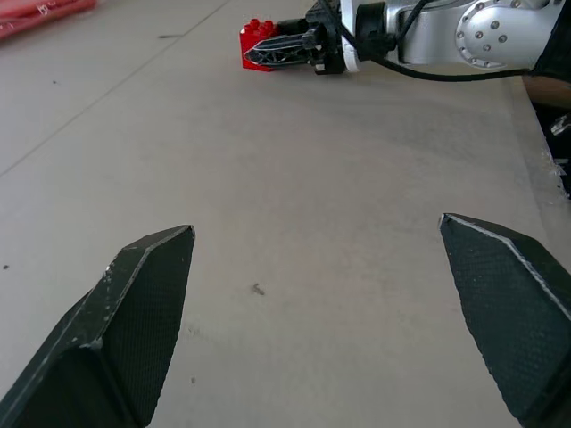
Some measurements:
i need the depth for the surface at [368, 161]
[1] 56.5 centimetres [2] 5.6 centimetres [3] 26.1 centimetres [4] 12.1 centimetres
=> [3] 26.1 centimetres
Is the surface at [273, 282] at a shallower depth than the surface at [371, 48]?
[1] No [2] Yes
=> [2] Yes
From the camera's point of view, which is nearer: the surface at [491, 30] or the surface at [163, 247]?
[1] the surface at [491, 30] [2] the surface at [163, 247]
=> [2] the surface at [163, 247]
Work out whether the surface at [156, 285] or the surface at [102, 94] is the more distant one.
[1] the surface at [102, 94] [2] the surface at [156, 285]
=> [1] the surface at [102, 94]
